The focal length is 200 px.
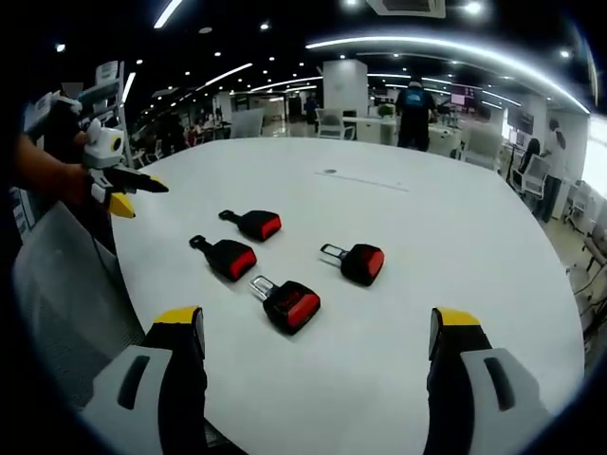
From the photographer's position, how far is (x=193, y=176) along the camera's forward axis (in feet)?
2.328

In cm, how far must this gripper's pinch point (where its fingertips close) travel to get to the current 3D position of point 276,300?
8.9

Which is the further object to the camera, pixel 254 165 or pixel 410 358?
pixel 254 165

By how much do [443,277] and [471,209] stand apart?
0.358m

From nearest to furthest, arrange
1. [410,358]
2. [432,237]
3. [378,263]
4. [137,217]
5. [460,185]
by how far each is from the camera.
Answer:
[410,358]
[378,263]
[432,237]
[137,217]
[460,185]

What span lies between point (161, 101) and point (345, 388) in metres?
6.877

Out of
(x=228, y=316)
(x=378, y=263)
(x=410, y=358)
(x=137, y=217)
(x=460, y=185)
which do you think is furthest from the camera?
(x=460, y=185)

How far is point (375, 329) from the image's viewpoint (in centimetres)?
19.1

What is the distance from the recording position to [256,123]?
59.83 inches

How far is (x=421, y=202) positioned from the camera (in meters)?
0.462

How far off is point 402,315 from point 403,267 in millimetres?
85

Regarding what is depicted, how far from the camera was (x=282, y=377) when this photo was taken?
148 mm

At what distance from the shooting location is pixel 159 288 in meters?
0.235

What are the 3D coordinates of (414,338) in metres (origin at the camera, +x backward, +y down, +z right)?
(-0.172, 0.124, 0.116)

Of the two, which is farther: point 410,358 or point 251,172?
point 251,172

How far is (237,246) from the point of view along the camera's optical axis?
271mm

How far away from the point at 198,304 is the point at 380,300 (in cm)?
23.3

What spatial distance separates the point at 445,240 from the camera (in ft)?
1.051

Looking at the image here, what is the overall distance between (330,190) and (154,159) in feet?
14.904

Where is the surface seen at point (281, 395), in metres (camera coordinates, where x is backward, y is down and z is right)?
(-0.131, 0.154, -0.025)

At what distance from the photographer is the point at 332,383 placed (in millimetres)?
142

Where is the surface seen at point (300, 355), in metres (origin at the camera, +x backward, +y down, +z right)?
(-0.169, 0.129, -0.009)

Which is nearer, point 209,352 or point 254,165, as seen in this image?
point 209,352

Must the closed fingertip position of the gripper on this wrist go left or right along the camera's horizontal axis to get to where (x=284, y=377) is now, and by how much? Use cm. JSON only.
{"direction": "left", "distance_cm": 2.8}

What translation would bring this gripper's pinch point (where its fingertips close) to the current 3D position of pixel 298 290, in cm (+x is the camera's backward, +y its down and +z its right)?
(-8.6, 0.9, -1.6)

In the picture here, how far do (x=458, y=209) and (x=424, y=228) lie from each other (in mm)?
199

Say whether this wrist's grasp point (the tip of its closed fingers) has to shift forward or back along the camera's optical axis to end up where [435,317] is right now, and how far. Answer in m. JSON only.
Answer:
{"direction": "back", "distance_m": 0.040}
